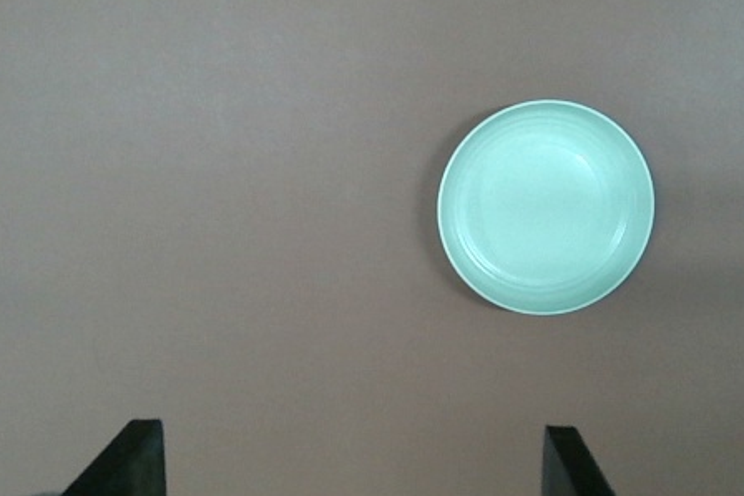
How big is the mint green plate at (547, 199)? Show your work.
True size ≈ 20.0 cm
Edges: (546, 100), (546, 314)
Size in the image = 314 - 100 = 214 px
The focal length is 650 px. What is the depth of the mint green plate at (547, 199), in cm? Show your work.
Depth = focal length · true size / size in the image = 650 · 20.0 / 214 = 60.7 cm
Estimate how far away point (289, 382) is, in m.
0.650
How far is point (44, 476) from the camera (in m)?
0.669
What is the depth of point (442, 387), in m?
0.646
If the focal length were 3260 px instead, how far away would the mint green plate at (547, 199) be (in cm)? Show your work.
Depth = focal length · true size / size in the image = 3260 · 20.0 / 214 = 304.7 cm
